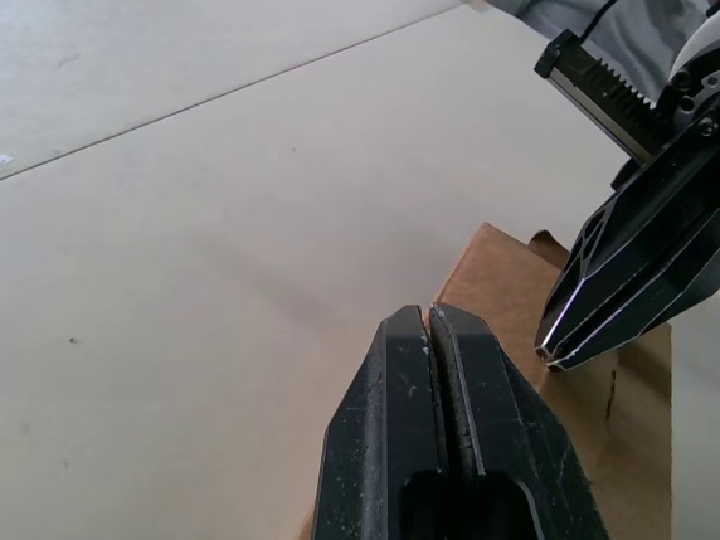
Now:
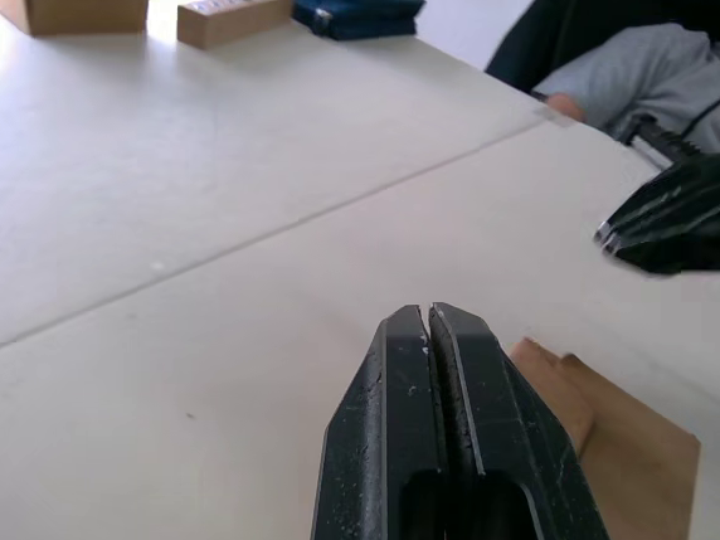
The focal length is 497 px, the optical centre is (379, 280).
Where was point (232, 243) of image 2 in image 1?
[107, 130]
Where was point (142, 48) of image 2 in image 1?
out of view
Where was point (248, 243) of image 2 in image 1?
[129, 131]
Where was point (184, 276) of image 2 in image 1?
[45, 172]
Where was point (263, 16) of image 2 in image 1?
out of view
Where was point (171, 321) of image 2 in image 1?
[34, 230]
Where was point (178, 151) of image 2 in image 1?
[13, 11]
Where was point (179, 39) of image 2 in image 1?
out of view
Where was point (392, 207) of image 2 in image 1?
[304, 89]
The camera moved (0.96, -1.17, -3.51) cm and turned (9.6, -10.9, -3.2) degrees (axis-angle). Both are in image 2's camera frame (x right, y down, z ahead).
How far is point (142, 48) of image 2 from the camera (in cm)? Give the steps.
Same point in image 1: out of view, so can't triangulate
Estimated depth ≈ 42.0 cm
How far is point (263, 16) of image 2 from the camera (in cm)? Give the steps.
Same point in image 1: out of view, so can't triangulate
Estimated depth ≈ 50.4 cm
